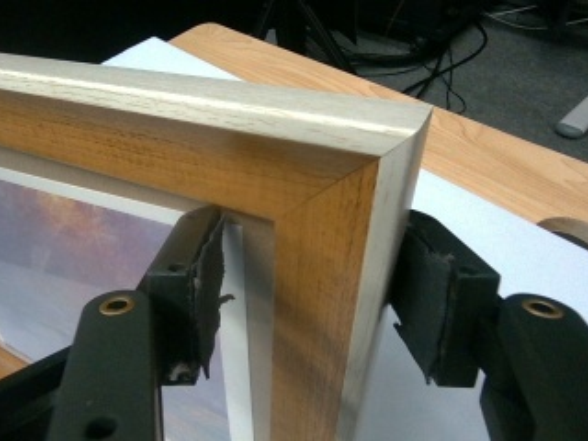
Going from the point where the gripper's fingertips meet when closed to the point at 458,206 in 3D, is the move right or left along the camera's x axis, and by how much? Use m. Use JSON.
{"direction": "right", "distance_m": 0.118}

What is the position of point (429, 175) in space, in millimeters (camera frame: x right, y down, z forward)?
(105, -35, 321)

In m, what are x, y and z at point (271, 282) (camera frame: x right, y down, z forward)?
(-0.005, 0.014, 0.093)

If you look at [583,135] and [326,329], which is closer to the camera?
[326,329]

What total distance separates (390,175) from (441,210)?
242mm

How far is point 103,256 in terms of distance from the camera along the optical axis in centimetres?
13.7

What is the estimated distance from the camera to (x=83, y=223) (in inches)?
5.11

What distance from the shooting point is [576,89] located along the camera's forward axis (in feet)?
4.333

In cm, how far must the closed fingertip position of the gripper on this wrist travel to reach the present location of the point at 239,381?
4.6

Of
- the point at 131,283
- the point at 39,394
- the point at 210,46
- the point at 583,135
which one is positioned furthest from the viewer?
the point at 583,135

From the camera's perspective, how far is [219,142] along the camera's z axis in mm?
82

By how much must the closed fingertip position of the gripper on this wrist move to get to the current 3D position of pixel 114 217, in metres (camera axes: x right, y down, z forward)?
(-0.054, -0.007, 0.004)

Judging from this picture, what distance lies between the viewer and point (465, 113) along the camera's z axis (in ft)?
4.291

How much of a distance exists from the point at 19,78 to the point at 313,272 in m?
0.086

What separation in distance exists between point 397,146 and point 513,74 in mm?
1596

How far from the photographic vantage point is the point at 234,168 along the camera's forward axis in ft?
0.277

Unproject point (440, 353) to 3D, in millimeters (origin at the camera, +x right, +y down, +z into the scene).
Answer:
(27, 24, 75)

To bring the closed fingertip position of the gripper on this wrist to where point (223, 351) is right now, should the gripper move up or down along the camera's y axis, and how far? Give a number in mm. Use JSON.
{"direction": "down", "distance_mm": 32}

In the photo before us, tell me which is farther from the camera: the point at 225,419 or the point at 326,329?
the point at 225,419

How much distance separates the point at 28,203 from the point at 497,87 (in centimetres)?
152.0

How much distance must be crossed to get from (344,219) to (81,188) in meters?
0.084

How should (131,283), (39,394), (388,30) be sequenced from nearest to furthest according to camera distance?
(39,394), (131,283), (388,30)

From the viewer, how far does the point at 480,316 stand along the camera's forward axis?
2.84 inches

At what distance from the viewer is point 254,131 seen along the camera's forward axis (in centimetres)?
7.8

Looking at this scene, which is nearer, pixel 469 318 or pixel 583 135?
pixel 469 318

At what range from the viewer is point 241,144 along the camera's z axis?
8.0cm

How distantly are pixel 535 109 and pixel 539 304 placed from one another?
1448mm
